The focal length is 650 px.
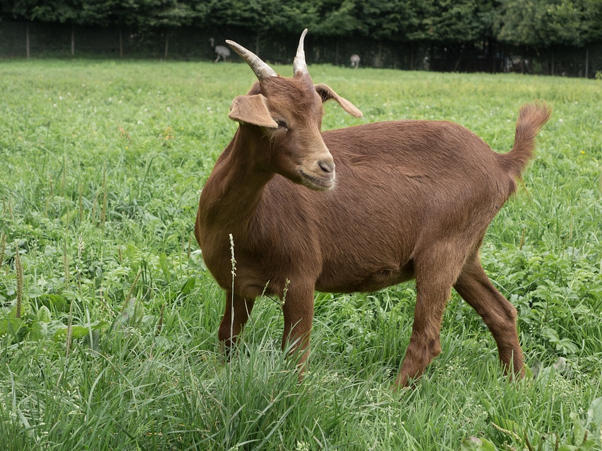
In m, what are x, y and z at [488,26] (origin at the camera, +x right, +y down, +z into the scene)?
(12.13, -12.89, 42.00)

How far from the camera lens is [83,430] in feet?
7.48

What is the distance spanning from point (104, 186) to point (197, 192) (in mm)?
1278

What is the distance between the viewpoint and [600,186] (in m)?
6.04

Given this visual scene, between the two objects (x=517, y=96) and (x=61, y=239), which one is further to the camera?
(x=517, y=96)

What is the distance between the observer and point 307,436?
2.50 metres

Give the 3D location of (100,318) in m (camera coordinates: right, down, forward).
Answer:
(-1.03, 0.48, 3.33)

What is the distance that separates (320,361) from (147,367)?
1004mm

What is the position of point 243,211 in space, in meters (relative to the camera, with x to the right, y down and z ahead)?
(-0.27, -0.06, 3.01)

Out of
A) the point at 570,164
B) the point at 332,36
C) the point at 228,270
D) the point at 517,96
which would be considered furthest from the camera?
the point at 332,36

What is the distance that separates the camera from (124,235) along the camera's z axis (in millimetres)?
4811

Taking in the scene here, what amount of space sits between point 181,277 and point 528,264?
2378 mm

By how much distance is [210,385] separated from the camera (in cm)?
261

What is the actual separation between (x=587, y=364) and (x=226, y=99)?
431 inches

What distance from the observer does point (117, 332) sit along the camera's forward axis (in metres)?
3.05

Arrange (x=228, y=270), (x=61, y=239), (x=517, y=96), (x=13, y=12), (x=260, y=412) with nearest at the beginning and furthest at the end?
(x=260, y=412), (x=228, y=270), (x=61, y=239), (x=517, y=96), (x=13, y=12)

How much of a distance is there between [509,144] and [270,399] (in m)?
6.42

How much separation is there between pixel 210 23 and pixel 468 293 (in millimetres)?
36454

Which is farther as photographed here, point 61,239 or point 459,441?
point 61,239

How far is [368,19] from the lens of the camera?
4114cm

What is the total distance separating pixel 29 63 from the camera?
91.4 feet

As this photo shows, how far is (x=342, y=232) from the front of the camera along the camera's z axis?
3393 mm

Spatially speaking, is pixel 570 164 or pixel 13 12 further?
pixel 13 12
